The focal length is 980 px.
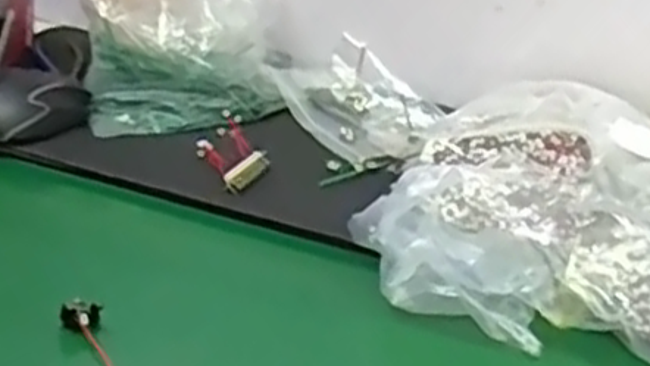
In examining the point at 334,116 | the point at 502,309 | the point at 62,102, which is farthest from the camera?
the point at 334,116

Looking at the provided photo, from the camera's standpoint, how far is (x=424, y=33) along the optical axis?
0.98 m

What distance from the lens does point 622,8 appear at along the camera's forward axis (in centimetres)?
93.7

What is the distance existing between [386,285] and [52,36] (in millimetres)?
576

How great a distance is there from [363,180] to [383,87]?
0.608 ft

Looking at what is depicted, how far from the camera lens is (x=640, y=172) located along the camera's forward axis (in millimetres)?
703

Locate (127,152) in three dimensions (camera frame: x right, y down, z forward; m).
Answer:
(-0.167, -0.026, 0.833)

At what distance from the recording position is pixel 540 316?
63.4 centimetres

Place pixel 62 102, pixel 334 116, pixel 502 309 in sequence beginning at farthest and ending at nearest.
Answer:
pixel 334 116 > pixel 62 102 > pixel 502 309

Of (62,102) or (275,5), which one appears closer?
(62,102)

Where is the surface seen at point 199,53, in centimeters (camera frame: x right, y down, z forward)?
(-11.2, -11.5, 88.0)

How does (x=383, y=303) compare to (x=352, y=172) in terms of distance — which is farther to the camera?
(x=352, y=172)

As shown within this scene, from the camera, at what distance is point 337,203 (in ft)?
2.54

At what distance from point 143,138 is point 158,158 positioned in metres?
0.02

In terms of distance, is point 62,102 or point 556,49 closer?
point 62,102

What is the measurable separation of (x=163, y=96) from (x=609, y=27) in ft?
1.41

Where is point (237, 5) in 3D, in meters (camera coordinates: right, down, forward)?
(-0.082, -0.168, 0.935)

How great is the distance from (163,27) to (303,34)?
177mm

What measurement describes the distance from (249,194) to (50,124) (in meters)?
0.17

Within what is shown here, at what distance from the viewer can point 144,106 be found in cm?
86.7

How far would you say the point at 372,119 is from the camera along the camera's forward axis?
92.8 cm

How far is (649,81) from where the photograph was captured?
3.055 feet

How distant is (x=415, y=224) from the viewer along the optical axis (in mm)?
622
